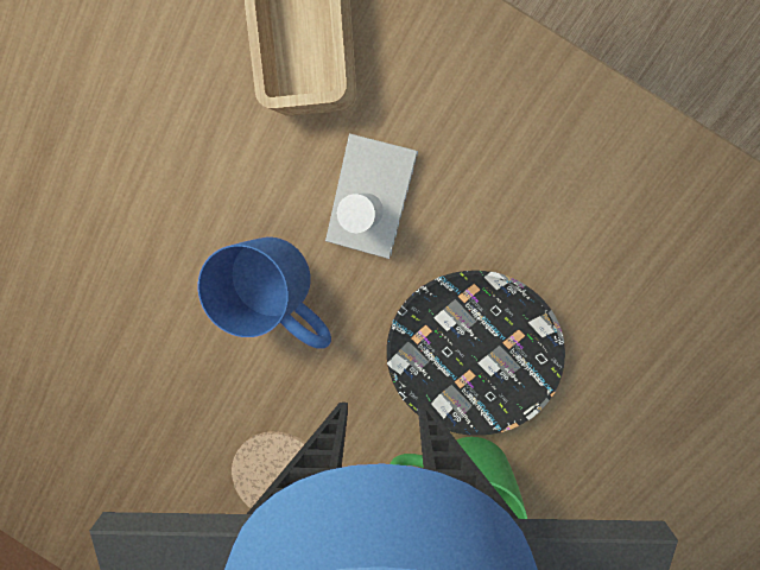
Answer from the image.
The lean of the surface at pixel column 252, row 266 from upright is 90 deg.
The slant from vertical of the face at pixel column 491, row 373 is 90 deg.
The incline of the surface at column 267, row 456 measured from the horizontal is 0 deg.
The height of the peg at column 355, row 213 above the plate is 4.2cm.
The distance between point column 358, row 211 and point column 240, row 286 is 14.0cm.
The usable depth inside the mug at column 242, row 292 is 5.2cm.
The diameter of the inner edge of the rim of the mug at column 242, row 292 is 6.9cm.
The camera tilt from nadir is 15 deg.
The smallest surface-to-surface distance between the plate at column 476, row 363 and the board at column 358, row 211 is 3.4cm.
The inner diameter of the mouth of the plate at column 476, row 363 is 13.5cm.
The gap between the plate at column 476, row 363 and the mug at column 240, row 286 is 4.6cm.
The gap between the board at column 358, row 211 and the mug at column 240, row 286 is 2.6cm.
